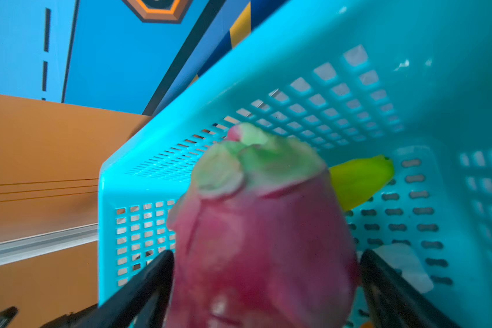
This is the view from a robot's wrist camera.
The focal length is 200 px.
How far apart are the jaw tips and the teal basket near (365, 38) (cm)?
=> 9.3 centimetres
